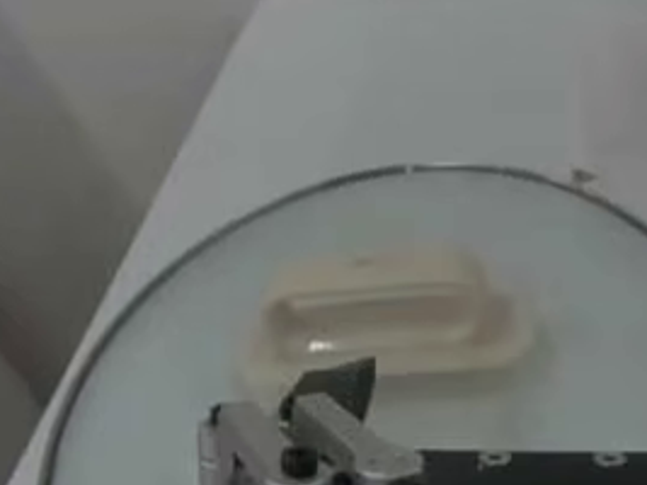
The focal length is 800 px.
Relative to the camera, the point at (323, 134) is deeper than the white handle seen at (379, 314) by 18.2 cm.
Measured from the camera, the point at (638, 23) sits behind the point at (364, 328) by 20.1 cm.
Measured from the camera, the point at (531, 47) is 52.8 cm away.
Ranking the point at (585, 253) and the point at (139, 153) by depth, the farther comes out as the point at (139, 153).
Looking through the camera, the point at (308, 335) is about 33.0 cm away.
